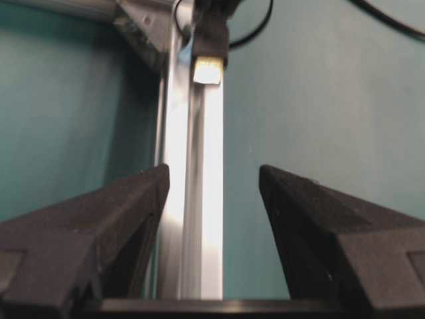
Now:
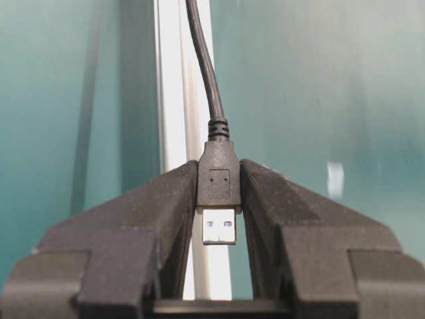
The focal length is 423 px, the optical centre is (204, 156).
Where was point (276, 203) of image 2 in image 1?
on the gripper
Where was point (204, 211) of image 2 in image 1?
moved
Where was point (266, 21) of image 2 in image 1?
hidden
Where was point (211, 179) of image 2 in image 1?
moved
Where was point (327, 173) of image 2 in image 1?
out of view
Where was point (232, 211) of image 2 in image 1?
moved
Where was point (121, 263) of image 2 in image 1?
on the gripper
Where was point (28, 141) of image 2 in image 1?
out of view
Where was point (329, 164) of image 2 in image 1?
out of view
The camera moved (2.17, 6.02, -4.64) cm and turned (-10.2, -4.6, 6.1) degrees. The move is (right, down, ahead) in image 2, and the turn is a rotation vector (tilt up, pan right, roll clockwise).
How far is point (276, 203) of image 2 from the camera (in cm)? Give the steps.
Match in image 1: it moves with the camera, so can't triangulate
Estimated depth: about 9.5 cm
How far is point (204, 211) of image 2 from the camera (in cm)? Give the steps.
Match in image 1: it moved, so can't triangulate
Estimated depth: about 13.0 cm
